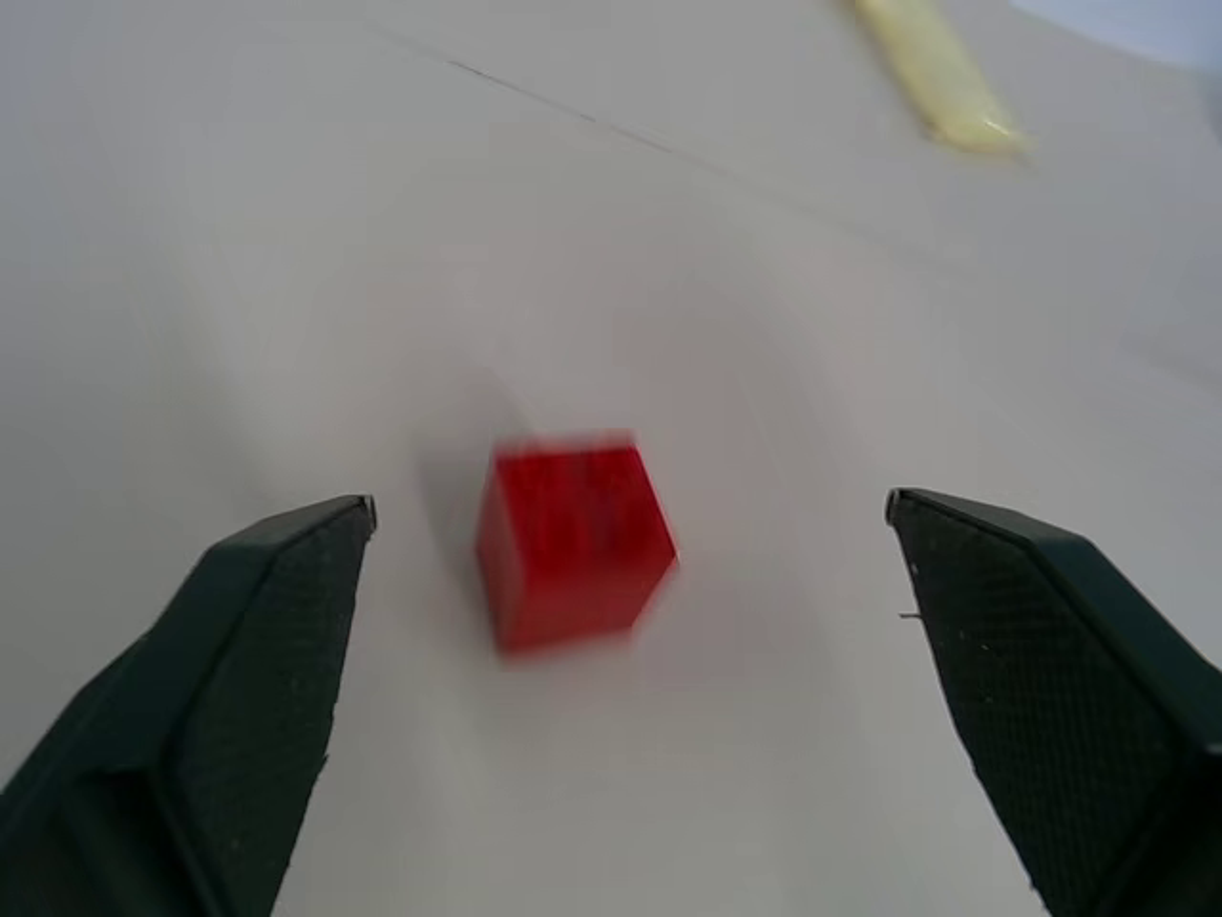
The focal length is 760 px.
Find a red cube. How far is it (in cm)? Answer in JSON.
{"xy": [573, 539], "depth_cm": 13.4}
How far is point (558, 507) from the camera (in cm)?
13.7
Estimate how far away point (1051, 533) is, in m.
0.076
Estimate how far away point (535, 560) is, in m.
0.129
